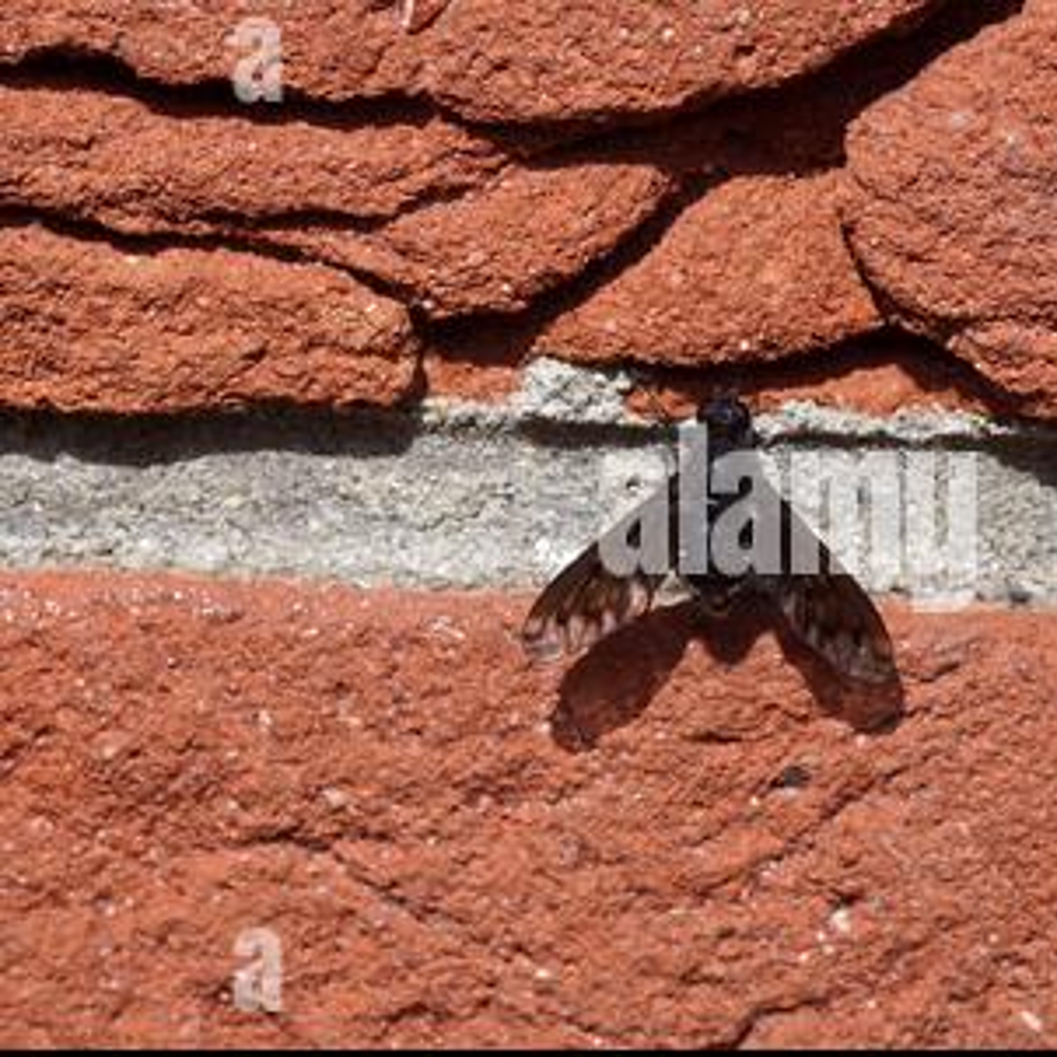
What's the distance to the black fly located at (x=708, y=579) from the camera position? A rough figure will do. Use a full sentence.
In this image, the depth of the black fly located at (x=708, y=579) is roughly 24 cm.
